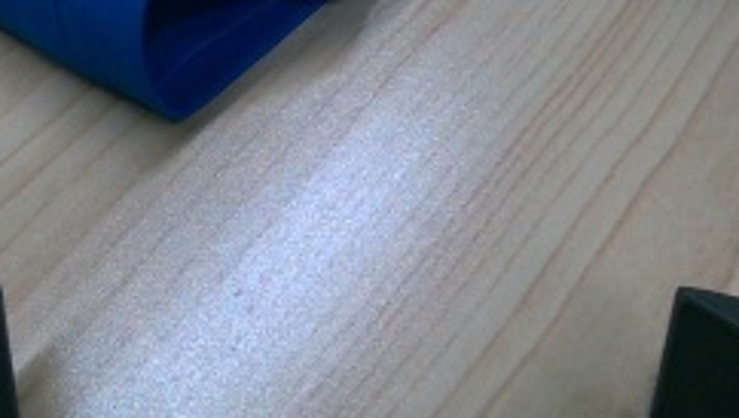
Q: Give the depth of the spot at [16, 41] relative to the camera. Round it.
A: That's 13 centimetres.
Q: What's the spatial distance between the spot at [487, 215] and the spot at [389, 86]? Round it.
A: They're about 3 centimetres apart.
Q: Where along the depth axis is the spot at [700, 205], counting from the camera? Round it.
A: Looks like 13 centimetres.
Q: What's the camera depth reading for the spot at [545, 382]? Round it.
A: Somewhere near 10 centimetres.
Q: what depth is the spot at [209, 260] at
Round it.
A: 11 centimetres from the camera.
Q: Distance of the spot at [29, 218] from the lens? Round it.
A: Looks like 11 centimetres.
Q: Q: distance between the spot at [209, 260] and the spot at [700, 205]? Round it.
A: I'd say 9 centimetres.
